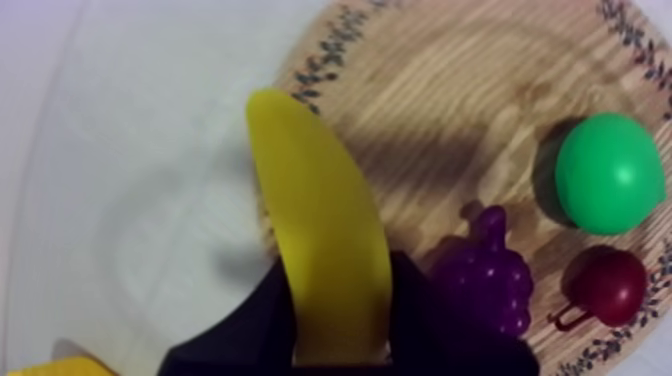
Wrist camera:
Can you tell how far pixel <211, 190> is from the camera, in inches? 11.0 inches
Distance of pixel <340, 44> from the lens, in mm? 236 millimetres
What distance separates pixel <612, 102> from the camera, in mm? 207 millimetres
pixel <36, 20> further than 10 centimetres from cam Yes
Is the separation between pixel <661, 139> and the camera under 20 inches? Yes
